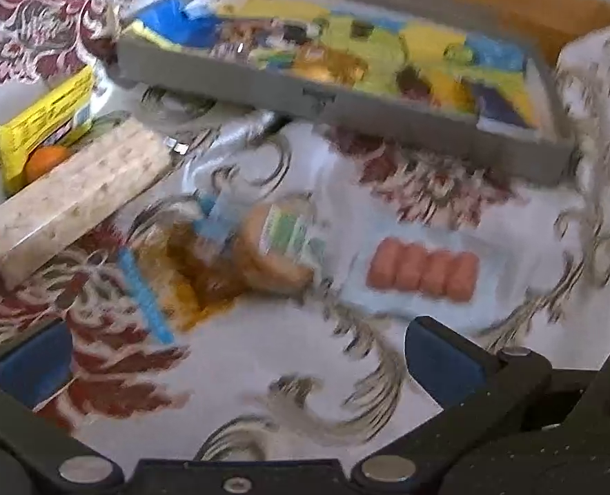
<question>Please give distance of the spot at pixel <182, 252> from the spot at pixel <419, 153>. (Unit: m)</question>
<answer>0.174 m.</answer>
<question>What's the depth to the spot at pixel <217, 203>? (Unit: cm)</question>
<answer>30.3 cm.</answer>
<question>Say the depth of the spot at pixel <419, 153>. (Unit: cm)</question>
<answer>34.5 cm.</answer>
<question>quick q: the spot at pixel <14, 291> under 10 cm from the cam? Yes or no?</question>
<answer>No.</answer>
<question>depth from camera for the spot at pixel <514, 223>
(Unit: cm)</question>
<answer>30.5 cm.</answer>
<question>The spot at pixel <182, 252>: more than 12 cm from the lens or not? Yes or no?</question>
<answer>Yes.</answer>
